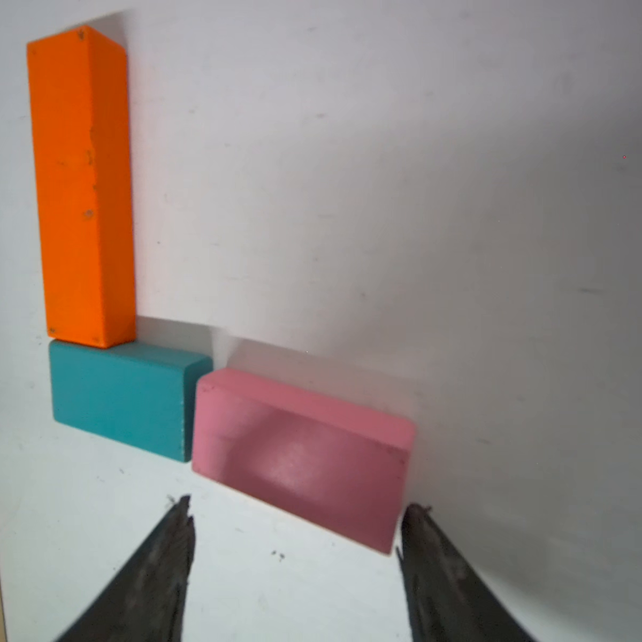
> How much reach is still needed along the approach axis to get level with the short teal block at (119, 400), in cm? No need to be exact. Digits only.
3
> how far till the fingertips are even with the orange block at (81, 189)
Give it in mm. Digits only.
51
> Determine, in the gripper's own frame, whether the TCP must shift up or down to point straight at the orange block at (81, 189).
up
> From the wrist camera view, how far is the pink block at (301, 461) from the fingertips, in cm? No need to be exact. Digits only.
2
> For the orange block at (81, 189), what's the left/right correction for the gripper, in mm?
68 left
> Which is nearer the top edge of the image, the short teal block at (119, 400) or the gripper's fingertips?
the short teal block at (119, 400)
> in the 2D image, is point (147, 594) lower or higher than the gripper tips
lower
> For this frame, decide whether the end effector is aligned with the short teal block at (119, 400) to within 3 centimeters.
no
